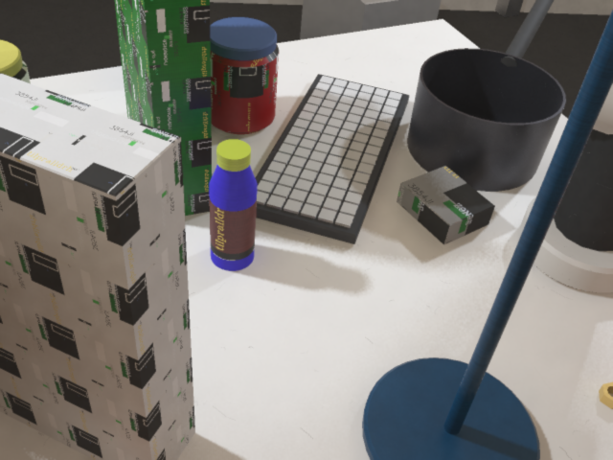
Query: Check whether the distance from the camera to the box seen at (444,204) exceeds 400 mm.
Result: yes
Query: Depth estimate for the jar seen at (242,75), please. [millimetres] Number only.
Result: 779
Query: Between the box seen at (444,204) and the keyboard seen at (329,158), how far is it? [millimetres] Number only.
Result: 147
